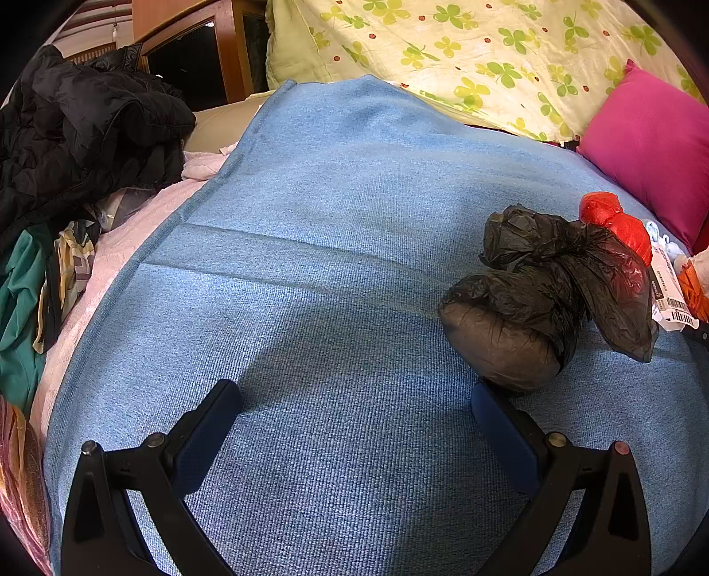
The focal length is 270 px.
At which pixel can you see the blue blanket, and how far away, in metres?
(337, 248), 0.164 metres

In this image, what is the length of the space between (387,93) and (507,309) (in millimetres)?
439

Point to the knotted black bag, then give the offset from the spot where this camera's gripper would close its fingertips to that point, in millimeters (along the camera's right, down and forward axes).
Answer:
(546, 288), offset (75, -41, -44)

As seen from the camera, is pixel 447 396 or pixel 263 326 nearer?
pixel 447 396

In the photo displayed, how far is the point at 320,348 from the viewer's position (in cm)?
11.9

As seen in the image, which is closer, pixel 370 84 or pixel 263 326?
pixel 263 326

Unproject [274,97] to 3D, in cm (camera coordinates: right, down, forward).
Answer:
(-13.4, -34.9, 34.8)

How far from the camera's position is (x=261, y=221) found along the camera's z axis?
19.4 centimetres

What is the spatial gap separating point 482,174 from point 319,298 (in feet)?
0.74

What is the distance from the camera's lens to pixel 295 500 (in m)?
0.08

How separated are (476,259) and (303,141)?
0.957 ft

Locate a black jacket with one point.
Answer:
(83,133)

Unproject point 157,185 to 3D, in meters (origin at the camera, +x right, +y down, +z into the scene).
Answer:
(-0.310, -0.187, 0.314)

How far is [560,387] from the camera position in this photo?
0.316 feet

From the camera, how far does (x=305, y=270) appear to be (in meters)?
0.15

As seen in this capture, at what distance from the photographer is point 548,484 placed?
4.1 centimetres

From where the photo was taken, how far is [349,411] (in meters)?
0.10

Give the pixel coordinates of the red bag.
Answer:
(616,221)

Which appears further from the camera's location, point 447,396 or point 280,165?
point 280,165

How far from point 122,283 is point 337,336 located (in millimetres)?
187

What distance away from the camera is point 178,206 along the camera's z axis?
0.763 ft
